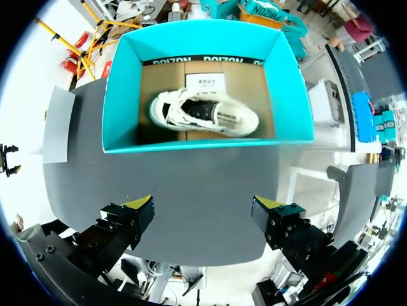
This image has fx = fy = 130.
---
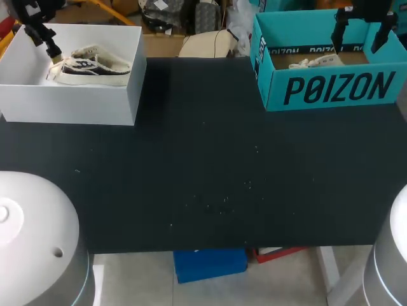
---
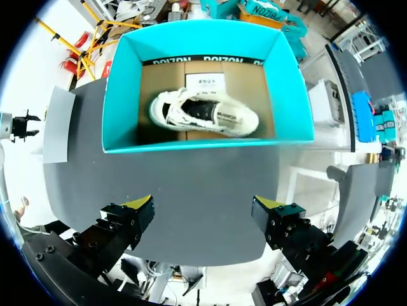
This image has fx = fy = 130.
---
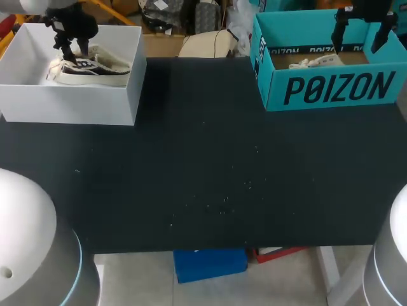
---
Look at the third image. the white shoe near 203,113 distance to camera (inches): 10.9
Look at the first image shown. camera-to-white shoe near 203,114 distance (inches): 10.9
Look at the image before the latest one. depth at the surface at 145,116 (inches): 13.3
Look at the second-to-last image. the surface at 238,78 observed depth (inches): 13.4
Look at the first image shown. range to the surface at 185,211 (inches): 13.8
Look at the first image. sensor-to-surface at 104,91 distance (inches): 13.5
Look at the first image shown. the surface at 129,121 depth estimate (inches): 11.3
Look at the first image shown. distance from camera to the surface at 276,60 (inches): 10.2
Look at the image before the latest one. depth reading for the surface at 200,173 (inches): 13.7
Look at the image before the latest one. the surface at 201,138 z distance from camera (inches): 13.6
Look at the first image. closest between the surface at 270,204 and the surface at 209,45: surface at 270,204
